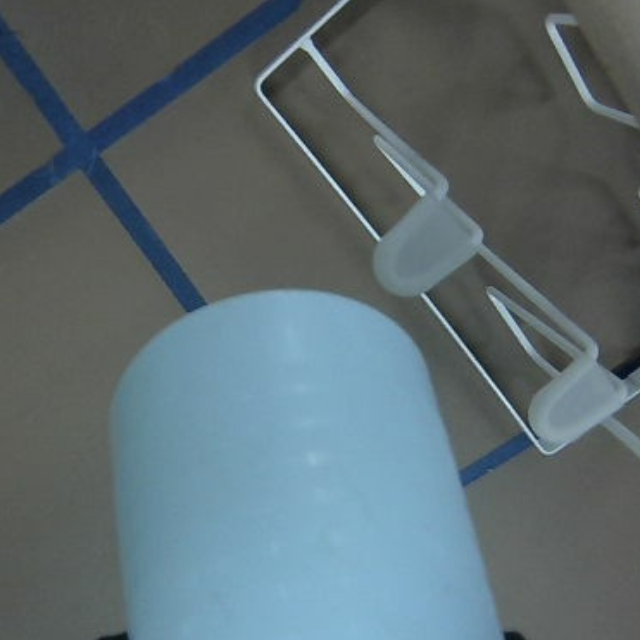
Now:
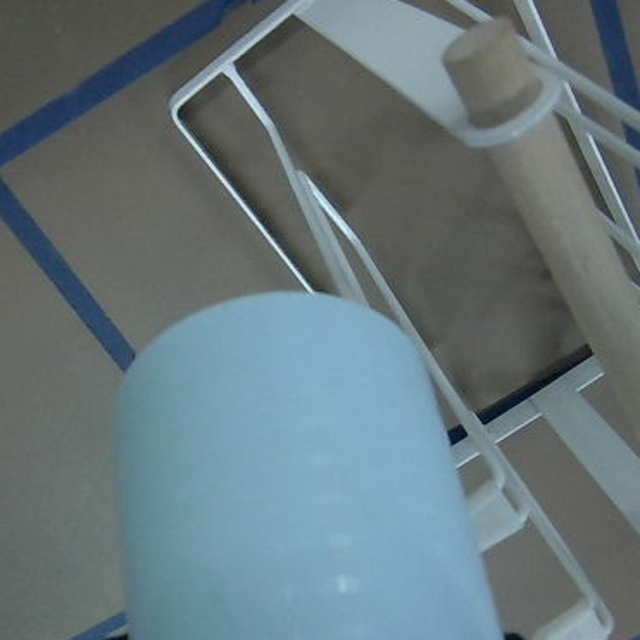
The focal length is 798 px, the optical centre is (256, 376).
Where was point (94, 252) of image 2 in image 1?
[187, 231]
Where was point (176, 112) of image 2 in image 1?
[260, 87]
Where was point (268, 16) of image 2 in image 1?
out of view
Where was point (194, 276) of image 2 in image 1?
[281, 252]
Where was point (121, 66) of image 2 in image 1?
[210, 51]
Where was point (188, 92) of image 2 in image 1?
[270, 67]
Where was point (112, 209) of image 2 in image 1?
[204, 188]
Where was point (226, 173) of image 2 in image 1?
[309, 148]
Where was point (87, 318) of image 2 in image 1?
[182, 297]
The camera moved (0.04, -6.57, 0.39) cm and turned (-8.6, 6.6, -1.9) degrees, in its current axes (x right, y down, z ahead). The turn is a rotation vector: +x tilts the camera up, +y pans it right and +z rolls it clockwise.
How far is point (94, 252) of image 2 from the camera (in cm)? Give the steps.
In image 1: (187, 231)
Lens distortion: small
With the camera's turn undone = (187, 231) rotated by (8.6, -6.6, 1.9) degrees = (95, 95)
Disparity in y = 95 - 252 = -157 px
Pixels from centre = 95 - 376 = -281 px
Depth = (focal length × move down - pixels from centre × move ahead) / disparity = (798 × (-6.57) - (-281) × 0.39) / (-157) = (-5242.86 - (-109.59)) / (-157) = -5133.27 / (-157) = 32.7 cm
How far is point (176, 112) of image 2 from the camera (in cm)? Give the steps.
In image 1: (260, 87)
Lens distortion: small
With the camera's turn undone = (260, 87) rotated by (8.6, -6.6, 1.9) degrees = (177, -61)
Disparity in y = -61 - 112 = -173 px
Pixels from centre = -61 - 376 = -437 px
Depth = (focal length × move down - pixels from centre × move ahead) / disparity = (798 × (-6.57) - (-437) × 0.39) / (-173) = (-5242.86 - (-170.43)) / (-173) = -5072.43 / (-173) = 29.3 cm
